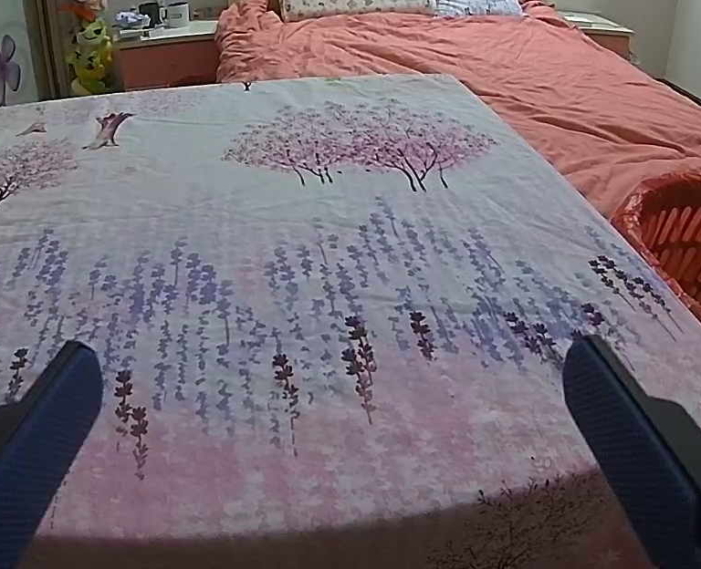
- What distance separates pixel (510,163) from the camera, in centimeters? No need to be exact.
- about 50cm
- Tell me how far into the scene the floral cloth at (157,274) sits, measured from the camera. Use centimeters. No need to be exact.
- about 37cm
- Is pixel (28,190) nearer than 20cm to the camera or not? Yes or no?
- no
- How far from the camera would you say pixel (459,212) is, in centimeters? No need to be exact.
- about 44cm
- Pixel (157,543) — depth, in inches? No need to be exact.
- about 9in
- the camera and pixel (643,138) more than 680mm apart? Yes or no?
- yes
